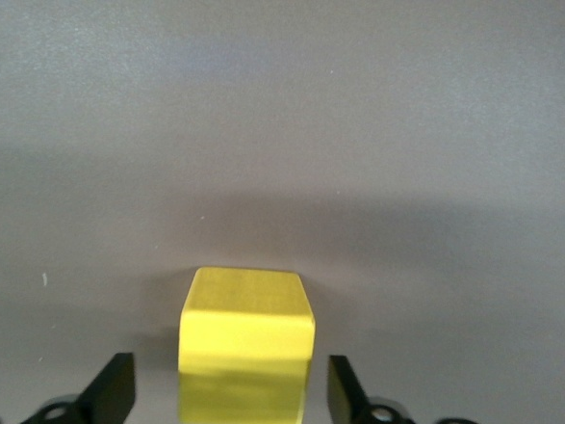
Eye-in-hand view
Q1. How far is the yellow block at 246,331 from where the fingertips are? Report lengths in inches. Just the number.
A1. 1.4

